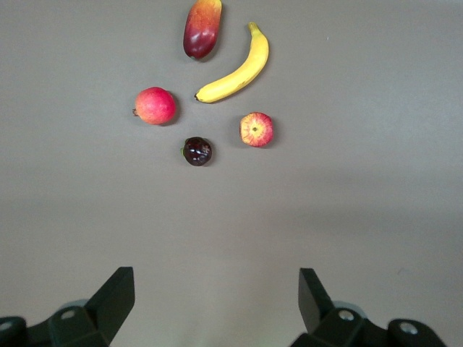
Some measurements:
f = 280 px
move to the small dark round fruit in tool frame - Left: 6.5 cm / up: 7.7 cm / forward: 41.4 cm
